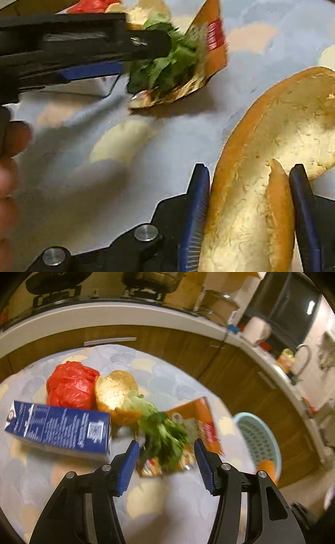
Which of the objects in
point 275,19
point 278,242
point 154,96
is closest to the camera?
point 278,242

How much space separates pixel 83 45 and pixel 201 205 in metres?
0.08

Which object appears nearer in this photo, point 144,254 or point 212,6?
point 144,254

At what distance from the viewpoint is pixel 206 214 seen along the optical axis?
4.13 inches

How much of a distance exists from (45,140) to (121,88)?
0.09 m

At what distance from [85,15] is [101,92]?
0.15 m

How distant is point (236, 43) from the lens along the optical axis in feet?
0.88

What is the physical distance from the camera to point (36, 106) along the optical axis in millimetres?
314

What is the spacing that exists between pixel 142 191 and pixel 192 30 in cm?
13.4

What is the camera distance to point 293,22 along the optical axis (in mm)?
264

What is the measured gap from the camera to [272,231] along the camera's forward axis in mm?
100

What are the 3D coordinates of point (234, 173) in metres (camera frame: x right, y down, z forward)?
(0.023, 0.013, 0.109)

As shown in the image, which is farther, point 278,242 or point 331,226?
point 278,242

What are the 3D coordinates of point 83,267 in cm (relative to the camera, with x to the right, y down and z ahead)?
(-2.5, 3.7, 8.0)

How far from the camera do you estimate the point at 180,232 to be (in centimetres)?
8.5

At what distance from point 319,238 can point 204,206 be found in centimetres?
4.0

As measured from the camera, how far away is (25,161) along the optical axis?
0.27 m

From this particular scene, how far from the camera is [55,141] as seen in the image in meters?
0.27

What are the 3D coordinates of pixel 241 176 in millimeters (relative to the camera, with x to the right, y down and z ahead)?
(26, 15, 110)

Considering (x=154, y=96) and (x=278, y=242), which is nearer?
(x=278, y=242)

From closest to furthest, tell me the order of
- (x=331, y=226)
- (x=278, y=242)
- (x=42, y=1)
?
1. (x=331, y=226)
2. (x=278, y=242)
3. (x=42, y=1)

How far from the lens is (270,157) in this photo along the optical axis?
118 millimetres

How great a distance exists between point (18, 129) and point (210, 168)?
119mm
